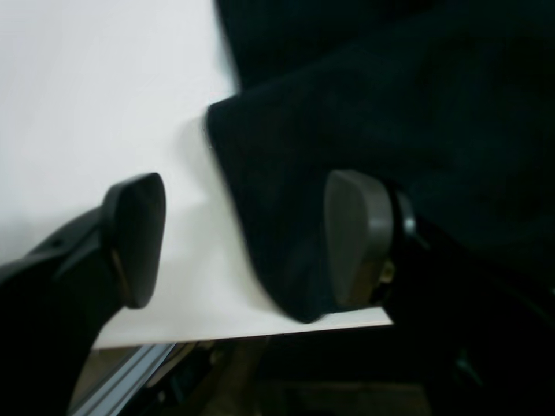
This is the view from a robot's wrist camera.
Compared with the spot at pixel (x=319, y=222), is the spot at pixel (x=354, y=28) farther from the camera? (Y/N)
N

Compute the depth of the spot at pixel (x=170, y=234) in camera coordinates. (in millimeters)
225

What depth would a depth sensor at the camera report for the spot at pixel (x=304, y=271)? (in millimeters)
198

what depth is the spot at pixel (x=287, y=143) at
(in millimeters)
182

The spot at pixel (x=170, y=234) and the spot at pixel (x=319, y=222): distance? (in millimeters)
109

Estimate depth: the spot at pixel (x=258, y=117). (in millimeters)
182

